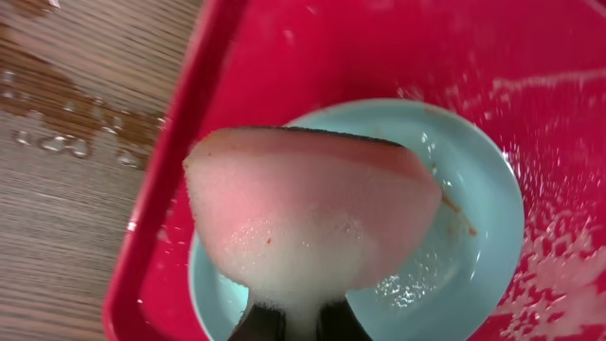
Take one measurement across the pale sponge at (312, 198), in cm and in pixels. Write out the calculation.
Physical size ≈ 4.3 cm
Edges: (312, 131), (312, 310)
Size in the image = 310 - 131 = 179 px
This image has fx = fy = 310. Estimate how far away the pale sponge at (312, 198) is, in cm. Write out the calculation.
Distance from the camera = focal length × physical size / size in the image = 310 × 4.3 / 179 = 7.4 cm
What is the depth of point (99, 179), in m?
0.151
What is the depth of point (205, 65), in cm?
13.8
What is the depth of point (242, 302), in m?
0.177
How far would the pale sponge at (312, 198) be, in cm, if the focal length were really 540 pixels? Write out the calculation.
Distance from the camera = focal length × physical size / size in the image = 540 × 4.3 / 179 = 13.0 cm
